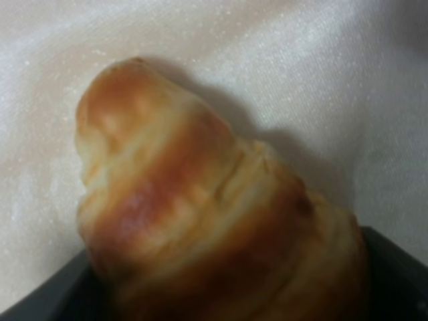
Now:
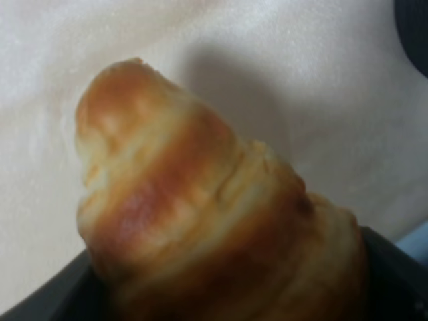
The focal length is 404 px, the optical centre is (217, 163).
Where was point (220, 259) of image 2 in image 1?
moved
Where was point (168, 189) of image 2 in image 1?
moved
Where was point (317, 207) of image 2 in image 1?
on the gripper
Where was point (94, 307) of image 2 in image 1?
on the gripper
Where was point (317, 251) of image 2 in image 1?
moved
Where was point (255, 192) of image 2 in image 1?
moved
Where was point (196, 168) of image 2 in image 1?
moved
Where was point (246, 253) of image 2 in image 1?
moved
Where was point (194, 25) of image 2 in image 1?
[229, 58]
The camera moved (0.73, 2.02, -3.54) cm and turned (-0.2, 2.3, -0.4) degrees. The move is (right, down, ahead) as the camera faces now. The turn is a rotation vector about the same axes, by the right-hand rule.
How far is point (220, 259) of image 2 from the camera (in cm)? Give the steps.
In image 1: it moved, so can't triangulate
Depth ≈ 8.4 cm
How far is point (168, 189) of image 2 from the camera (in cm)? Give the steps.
In image 1: it moved, so can't triangulate
Depth ≈ 8.8 cm
